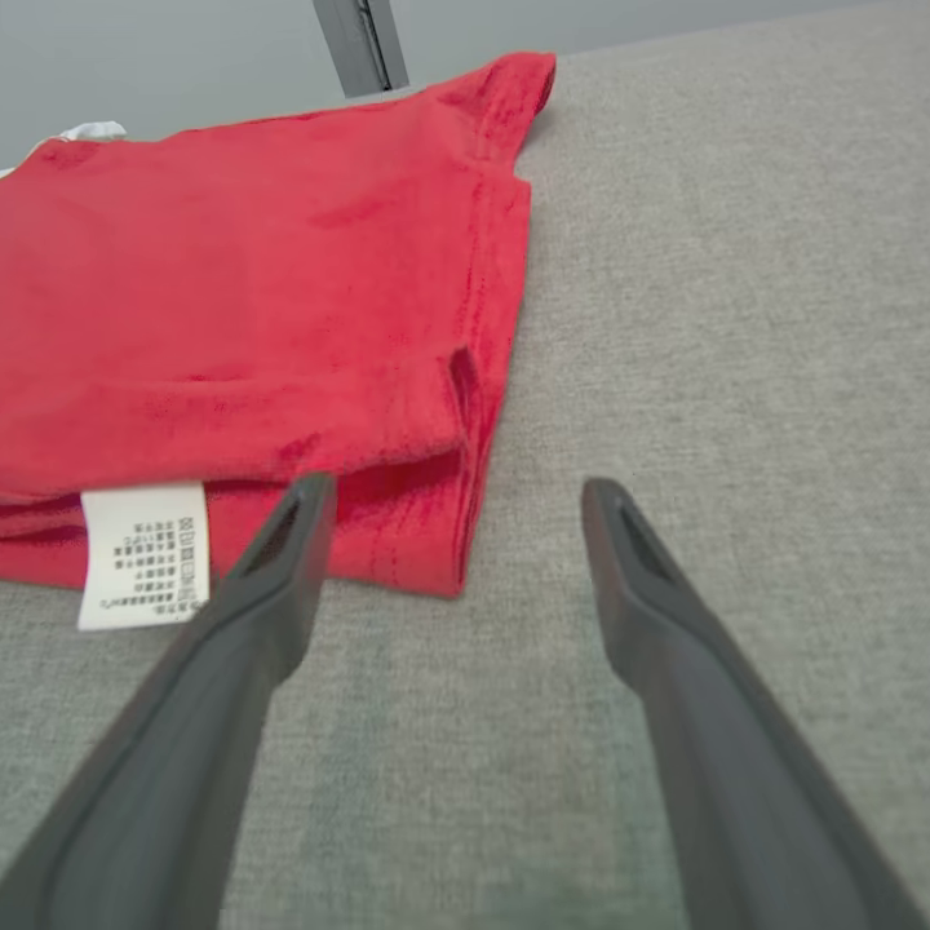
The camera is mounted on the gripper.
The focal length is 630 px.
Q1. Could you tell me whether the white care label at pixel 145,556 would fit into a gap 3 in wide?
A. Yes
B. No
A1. A. Yes

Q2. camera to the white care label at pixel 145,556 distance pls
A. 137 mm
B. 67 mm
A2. A. 137 mm

